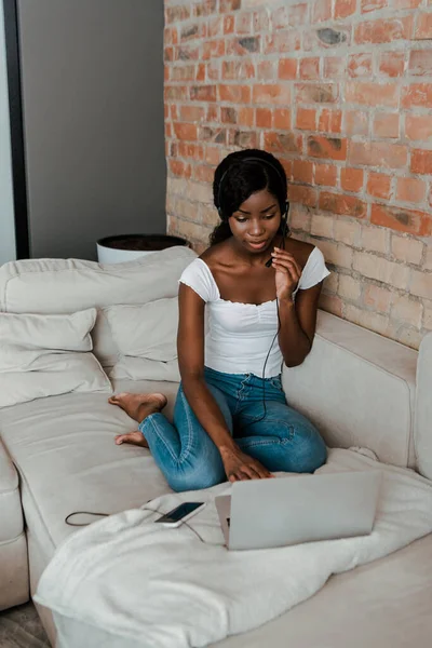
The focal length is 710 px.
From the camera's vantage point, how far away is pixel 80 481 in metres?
1.92

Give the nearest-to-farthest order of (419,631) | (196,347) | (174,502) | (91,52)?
1. (419,631)
2. (174,502)
3. (196,347)
4. (91,52)

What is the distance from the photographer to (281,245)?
2223 millimetres

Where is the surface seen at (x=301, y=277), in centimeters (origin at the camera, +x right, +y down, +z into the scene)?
(27, -15, 222)

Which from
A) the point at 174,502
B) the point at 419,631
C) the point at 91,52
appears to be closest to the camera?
the point at 419,631

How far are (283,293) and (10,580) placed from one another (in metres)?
1.12

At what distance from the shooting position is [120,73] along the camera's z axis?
337 cm

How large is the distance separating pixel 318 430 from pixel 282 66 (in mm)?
1293

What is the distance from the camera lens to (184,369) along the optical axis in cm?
210

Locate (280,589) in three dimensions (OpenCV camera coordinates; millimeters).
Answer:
(127, 524, 1404)

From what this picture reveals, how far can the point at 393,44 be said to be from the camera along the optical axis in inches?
79.5

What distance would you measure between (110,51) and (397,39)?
173 centimetres

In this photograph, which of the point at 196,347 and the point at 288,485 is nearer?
the point at 288,485

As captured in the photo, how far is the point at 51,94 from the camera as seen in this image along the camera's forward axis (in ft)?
10.7

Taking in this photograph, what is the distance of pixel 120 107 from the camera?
11.2 feet

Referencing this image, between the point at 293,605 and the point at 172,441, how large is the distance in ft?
2.32

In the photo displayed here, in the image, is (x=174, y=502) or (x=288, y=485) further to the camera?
(x=174, y=502)

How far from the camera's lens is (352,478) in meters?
1.44

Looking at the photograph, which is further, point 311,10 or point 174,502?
point 311,10

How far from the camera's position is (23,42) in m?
3.15

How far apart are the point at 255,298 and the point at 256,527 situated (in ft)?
2.89

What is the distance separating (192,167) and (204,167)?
0.13 m

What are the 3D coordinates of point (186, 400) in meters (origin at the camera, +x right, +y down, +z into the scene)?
(-0.09, 0.23, 2.12)
